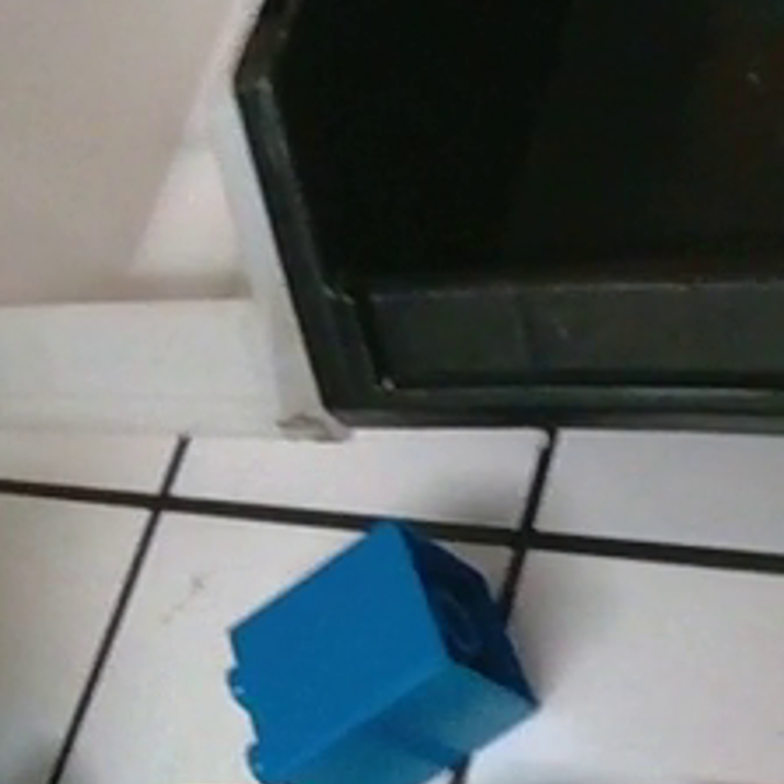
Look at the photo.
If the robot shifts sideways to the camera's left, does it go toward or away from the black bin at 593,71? Away from
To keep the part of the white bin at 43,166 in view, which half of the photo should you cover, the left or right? Right
